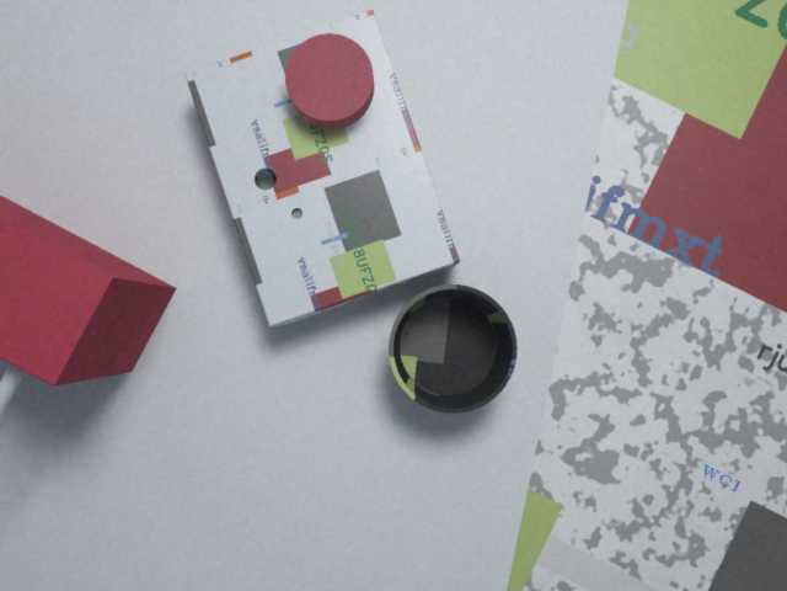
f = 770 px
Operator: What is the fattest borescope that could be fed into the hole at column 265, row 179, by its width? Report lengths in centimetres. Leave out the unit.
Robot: 1
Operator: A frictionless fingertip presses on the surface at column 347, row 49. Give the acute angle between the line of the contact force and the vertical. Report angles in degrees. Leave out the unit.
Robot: 0
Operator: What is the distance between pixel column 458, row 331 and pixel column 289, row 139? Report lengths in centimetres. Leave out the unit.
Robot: 11
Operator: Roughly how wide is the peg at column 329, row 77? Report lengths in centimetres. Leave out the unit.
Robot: 4
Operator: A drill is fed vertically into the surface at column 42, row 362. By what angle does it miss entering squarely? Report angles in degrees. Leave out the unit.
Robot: 0
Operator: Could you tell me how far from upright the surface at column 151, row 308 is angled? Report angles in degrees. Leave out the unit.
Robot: 0
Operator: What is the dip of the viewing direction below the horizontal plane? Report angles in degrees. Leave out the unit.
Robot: 88
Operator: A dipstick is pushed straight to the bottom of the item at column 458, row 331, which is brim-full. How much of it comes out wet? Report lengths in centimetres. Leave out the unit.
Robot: 3
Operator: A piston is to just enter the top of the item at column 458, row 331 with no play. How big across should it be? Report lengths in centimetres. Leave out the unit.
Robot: 5
